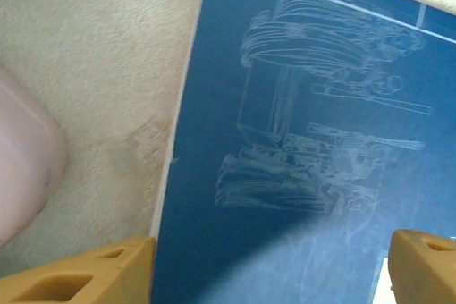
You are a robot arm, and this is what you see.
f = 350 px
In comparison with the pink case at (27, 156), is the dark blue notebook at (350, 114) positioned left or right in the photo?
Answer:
right
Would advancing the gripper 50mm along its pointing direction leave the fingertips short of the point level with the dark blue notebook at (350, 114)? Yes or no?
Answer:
no
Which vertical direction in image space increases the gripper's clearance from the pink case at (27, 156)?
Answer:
down
